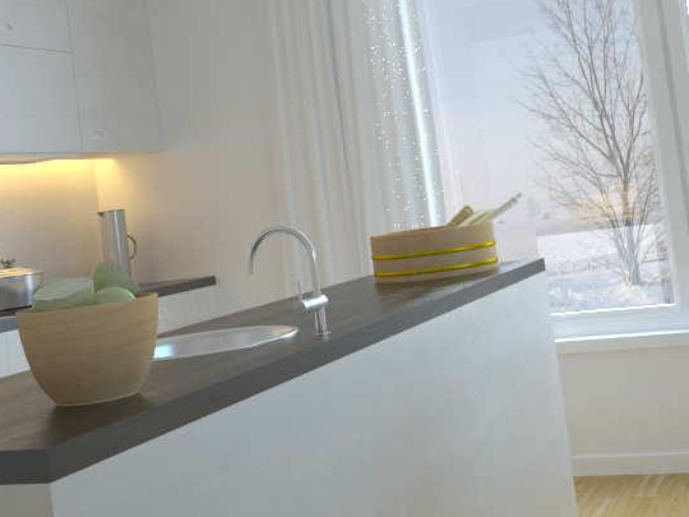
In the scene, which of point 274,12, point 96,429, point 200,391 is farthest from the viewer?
point 274,12

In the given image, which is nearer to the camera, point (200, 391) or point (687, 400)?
point (200, 391)

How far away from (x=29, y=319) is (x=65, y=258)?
3650mm

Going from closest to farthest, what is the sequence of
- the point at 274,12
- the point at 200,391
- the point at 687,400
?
the point at 200,391, the point at 687,400, the point at 274,12

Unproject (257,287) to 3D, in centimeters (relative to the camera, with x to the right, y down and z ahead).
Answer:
(-39, 13, 513)

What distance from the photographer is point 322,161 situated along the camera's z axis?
16.0 feet

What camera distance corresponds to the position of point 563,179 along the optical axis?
462 centimetres

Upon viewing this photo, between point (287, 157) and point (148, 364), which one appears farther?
point (287, 157)

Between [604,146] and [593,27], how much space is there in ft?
1.60

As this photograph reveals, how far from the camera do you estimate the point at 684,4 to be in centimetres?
433

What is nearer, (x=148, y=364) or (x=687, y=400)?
(x=148, y=364)

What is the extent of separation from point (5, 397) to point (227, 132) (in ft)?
11.0

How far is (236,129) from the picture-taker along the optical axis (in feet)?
16.7

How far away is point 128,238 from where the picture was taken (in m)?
5.39

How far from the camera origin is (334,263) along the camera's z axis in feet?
16.0

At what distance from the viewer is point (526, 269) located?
334 centimetres

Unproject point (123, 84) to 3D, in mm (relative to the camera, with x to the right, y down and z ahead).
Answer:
(-986, -774, 5026)

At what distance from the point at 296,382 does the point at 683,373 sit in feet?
9.33

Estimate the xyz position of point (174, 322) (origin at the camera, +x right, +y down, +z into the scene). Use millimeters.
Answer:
(-720, 265, 4881)

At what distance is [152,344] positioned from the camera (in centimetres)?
170

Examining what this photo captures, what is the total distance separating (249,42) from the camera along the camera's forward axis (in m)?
5.04

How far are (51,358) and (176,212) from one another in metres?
3.67

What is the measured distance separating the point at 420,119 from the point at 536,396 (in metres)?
1.72
